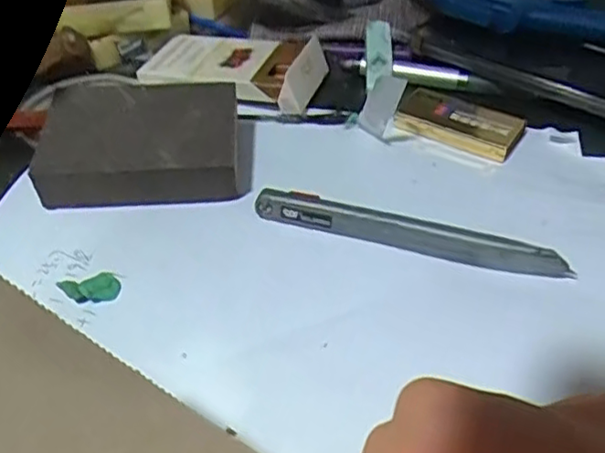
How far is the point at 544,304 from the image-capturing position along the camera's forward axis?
0.904 ft

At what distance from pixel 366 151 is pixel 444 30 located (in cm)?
10.4

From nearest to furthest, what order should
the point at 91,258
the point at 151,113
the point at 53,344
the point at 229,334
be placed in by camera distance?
the point at 53,344 < the point at 229,334 < the point at 91,258 < the point at 151,113

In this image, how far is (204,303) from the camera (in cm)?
28.1

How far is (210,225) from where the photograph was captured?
0.316 metres

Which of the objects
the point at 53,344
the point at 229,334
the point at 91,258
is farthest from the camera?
the point at 91,258

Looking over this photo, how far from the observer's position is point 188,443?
6.32 inches

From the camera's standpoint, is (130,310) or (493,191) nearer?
(130,310)

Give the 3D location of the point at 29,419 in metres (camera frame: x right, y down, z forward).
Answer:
(-0.060, 0.042, 0.141)

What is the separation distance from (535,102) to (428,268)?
0.495 feet

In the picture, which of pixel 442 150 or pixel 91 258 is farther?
pixel 442 150

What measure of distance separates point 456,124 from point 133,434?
0.268 metres

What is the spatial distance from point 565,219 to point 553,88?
9.8 centimetres

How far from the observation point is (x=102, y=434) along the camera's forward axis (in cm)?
14.9

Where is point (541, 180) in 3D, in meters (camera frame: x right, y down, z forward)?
(0.126, -0.024, 0.339)

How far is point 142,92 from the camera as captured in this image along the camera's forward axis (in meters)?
0.342

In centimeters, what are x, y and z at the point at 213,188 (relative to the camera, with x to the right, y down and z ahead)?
(-4.4, -1.9, 31.8)

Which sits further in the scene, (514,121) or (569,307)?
(514,121)

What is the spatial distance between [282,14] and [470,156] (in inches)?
6.19

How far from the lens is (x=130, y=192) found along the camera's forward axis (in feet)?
1.038

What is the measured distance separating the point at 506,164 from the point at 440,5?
13.2cm

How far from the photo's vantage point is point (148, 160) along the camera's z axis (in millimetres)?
312

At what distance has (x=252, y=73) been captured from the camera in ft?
1.280
